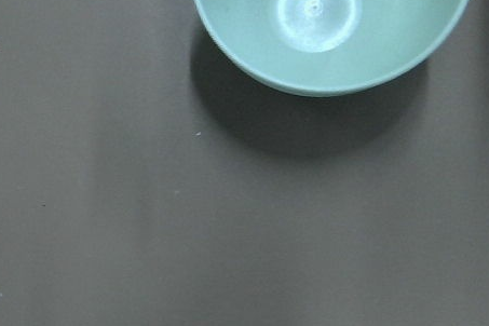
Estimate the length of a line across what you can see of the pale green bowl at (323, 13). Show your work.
Actual span: about 13.4 cm
Edges: (200, 14), (461, 14)
Span in pixels = 461 - 200 = 261 px
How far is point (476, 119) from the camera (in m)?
0.29
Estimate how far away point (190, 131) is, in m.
0.31
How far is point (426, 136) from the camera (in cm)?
29.1
